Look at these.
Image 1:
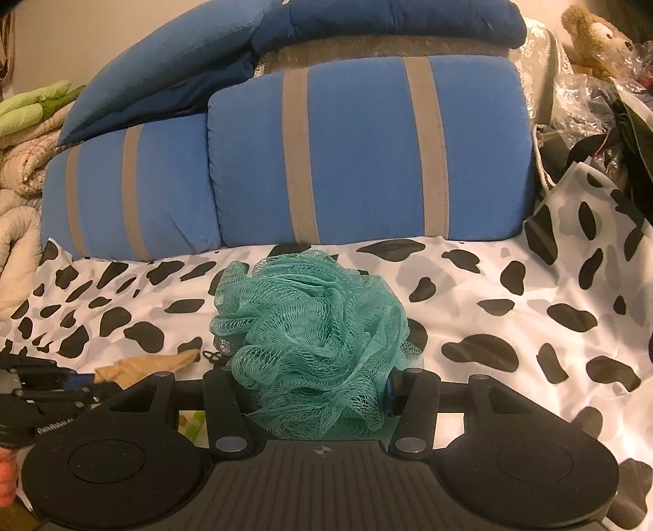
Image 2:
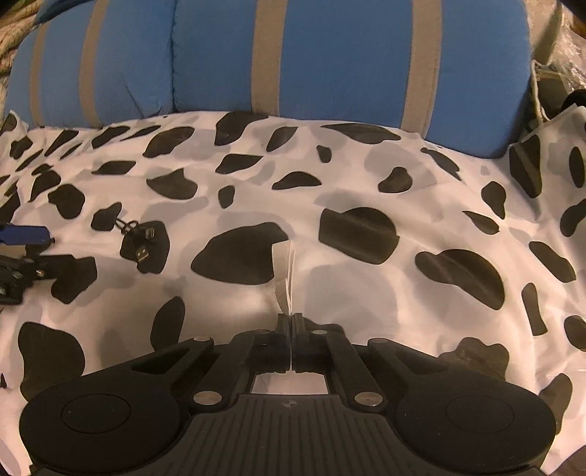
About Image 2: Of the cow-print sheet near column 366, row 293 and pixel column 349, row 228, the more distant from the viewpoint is pixel column 349, row 228.
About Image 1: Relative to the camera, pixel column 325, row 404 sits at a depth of 9.8 cm.
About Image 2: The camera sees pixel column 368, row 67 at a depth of 29.4 cm.
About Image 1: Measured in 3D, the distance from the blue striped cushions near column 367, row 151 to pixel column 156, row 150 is 42.8 cm.
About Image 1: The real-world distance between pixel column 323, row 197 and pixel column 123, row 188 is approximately 44.1 cm.
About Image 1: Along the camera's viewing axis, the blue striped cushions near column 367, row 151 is 44.4 cm out.
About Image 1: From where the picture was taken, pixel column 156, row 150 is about 52.5 cm away.
